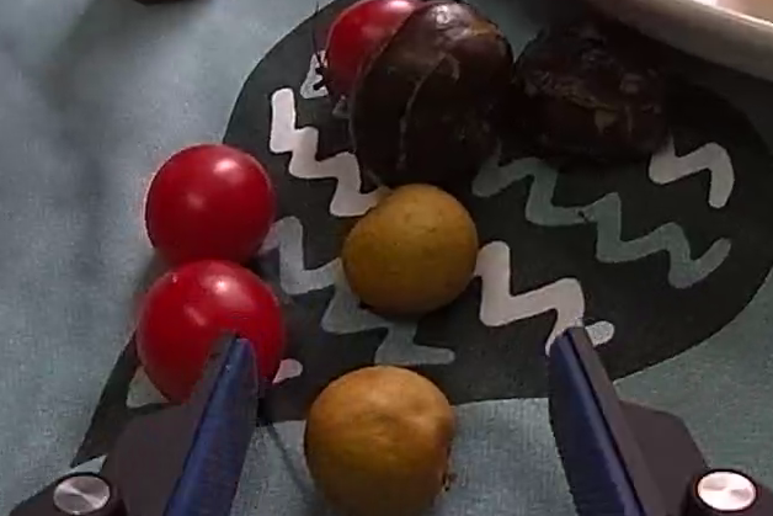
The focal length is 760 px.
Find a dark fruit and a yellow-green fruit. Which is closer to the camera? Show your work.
Dark fruit: at (433, 96), depth ≈ 15.6 cm
Yellow-green fruit: at (378, 445), depth ≈ 11.9 cm
Compare the depths: 11.9 < 15.6
Closer: yellow-green fruit
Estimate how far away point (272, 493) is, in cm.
13.4
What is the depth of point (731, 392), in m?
0.138
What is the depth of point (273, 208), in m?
0.168
